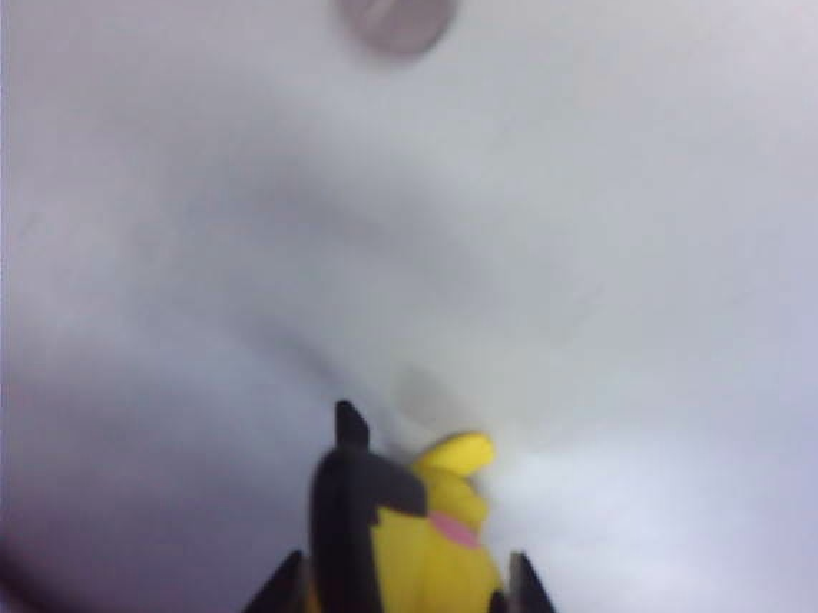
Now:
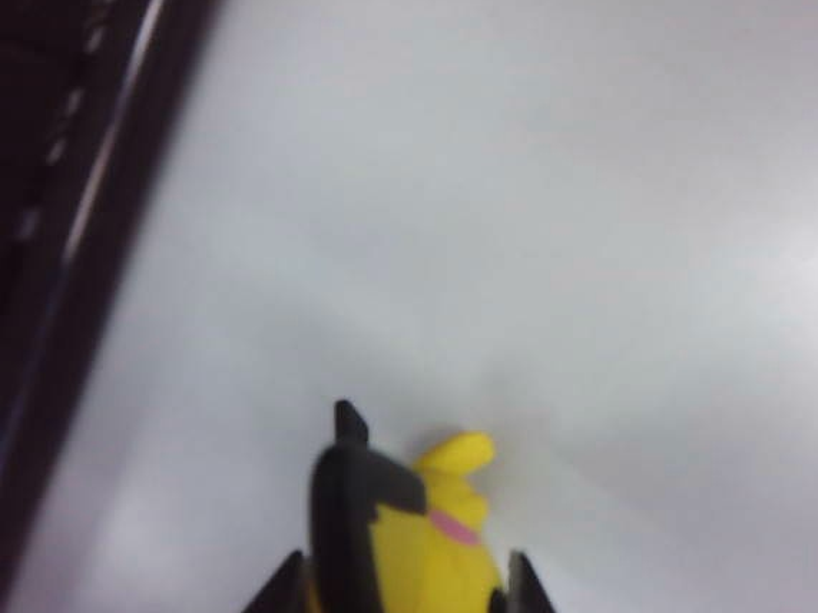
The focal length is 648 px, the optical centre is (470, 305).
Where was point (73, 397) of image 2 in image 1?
out of view
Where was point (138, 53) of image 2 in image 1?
out of view
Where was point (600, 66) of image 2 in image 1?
out of view
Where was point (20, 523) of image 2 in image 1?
out of view
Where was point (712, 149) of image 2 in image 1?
out of view
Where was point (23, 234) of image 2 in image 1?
out of view
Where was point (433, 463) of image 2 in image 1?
moved
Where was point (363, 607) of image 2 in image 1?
on the gripper
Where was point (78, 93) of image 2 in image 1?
out of view
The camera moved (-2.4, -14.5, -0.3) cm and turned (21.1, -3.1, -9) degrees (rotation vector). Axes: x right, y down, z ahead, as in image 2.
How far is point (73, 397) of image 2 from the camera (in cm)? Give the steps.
Match in image 1: out of view, so can't triangulate
Depth by eye: about 14.7 cm
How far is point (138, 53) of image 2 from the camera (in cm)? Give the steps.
Match in image 1: out of view, so can't triangulate
Depth by eye: about 12.6 cm
